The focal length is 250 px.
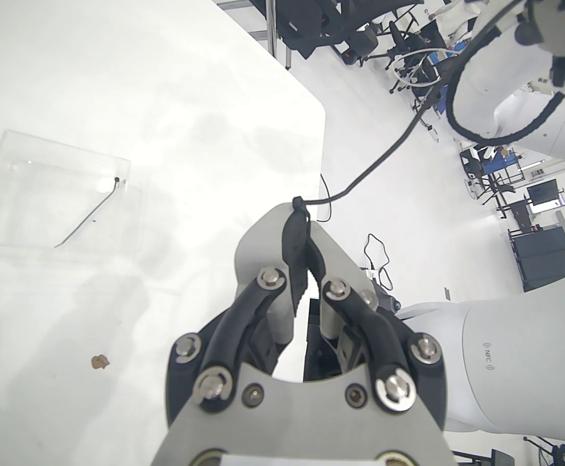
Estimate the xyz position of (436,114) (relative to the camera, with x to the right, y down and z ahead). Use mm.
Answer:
(2589, -2010, 3812)

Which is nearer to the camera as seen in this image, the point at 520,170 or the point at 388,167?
the point at 388,167

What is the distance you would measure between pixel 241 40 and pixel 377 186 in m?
1.982

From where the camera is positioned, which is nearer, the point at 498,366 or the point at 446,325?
the point at 498,366

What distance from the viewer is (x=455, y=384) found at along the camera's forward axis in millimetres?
352

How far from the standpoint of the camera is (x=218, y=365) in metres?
0.067

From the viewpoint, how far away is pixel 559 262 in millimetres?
3742

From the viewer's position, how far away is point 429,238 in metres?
2.547

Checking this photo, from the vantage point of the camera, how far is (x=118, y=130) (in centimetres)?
27.7

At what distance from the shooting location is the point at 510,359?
0.998 ft

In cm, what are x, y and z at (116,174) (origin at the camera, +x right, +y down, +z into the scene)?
(-17.4, -6.2, 26.6)

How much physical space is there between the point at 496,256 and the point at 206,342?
5.269m

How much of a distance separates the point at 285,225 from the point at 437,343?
0.237 ft

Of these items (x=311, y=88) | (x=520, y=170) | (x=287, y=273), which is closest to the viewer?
(x=287, y=273)

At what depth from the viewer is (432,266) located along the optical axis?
2417 millimetres

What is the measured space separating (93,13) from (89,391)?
0.412 meters

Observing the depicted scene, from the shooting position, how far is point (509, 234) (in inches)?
174.05

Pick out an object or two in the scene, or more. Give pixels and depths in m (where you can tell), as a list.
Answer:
- small brown crumb (99, 362): 0.219 m
- clear plastic sheet (30, 167)
- thin black zip tie (382, 157)
